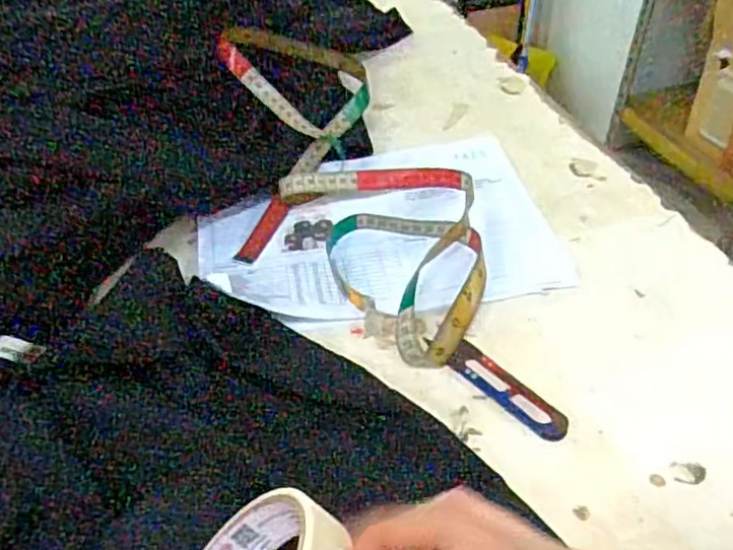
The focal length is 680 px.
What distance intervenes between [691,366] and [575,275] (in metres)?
0.107

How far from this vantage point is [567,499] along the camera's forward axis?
0.403 metres

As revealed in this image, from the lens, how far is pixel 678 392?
454 millimetres

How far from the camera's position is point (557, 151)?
2.151 feet

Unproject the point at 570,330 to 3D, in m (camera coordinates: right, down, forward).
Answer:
(0.148, 0.040, 0.494)

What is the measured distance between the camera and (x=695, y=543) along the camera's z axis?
0.381m

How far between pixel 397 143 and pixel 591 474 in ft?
1.228

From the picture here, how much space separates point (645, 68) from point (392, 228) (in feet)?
4.426

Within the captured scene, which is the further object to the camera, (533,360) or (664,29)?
(664,29)

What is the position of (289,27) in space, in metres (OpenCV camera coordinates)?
(-0.083, -0.268, 0.738)

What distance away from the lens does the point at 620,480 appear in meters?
0.410

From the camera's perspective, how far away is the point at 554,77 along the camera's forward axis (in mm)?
2031

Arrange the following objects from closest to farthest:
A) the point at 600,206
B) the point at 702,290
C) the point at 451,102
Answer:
1. the point at 702,290
2. the point at 600,206
3. the point at 451,102

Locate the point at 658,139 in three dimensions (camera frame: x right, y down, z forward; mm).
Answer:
(714, -332, 1667)

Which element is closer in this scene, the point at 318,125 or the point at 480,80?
the point at 318,125

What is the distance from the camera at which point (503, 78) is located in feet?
2.465

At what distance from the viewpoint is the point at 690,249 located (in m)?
0.550

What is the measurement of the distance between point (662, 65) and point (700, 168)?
0.857ft

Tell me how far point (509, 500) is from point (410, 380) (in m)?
0.105

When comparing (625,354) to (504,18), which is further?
(504,18)

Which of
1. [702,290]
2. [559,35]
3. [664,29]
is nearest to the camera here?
[702,290]

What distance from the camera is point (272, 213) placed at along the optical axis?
0.596 m

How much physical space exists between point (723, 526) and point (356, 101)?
46.6 cm
